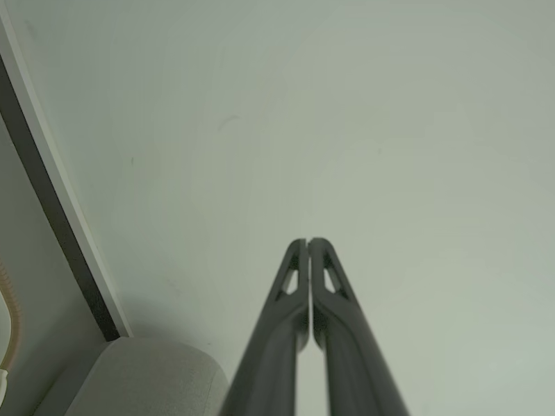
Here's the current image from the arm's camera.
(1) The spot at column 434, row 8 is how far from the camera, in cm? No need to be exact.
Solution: 44 cm
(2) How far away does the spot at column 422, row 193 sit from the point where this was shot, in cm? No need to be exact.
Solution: 58 cm
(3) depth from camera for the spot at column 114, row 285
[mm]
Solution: 764 mm
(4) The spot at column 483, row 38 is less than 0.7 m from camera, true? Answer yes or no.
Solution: yes
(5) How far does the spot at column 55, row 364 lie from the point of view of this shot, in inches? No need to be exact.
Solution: 27 in
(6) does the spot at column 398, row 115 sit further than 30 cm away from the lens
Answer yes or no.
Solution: yes
